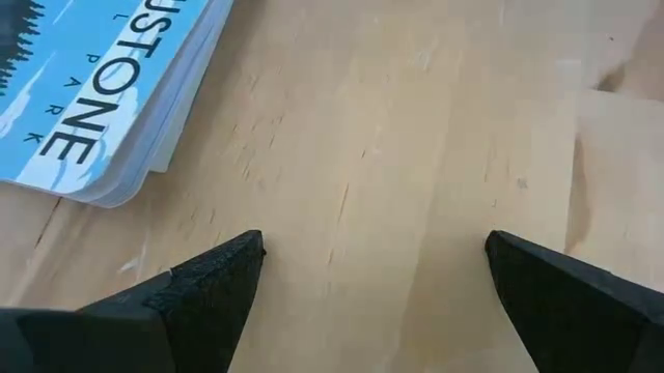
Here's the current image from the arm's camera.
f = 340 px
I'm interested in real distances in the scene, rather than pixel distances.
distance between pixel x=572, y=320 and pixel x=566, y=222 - 5.3 cm
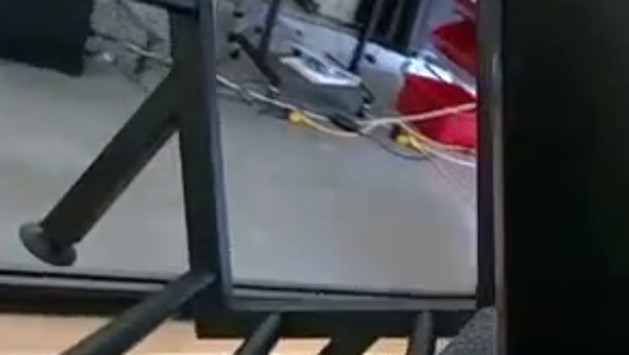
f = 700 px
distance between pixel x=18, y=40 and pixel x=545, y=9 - 299.9 cm
